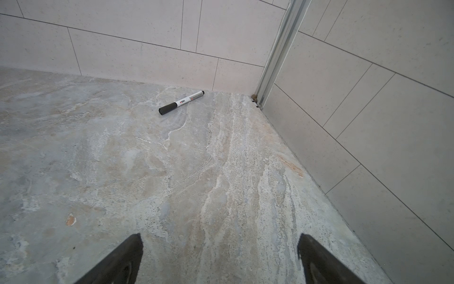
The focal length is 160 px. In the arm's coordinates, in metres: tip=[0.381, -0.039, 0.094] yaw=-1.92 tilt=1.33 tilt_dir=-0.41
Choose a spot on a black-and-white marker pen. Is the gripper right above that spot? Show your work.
Black-and-white marker pen: at (181, 102)
Spot straight below the gripper: (200, 277)
Gap right in the picture: about -0.068 m
Gap up in the picture: about 0.284 m
Picture right, in the arm's axes = (cos(yaw), sin(yaw)) = (cos(-1.92), sin(-1.92)) = (-0.342, -0.940)
Picture up, in the arm's axes = (-sin(yaw), cos(yaw)) = (0.940, -0.342)
Move = gap right * picture right + gap up * picture up = -0.068 * (-0.342, -0.940) + 0.284 * (0.940, -0.342) = (0.290, -0.033) m
New position = tip + move = (0.381, -0.039) + (0.290, -0.033) = (0.671, -0.072) m
Length of the move = sqrt(0.290^2 + (-0.033)^2) = 0.292 m
Lined up (within 0.02 m)? 0.292 >= 0.02, so no
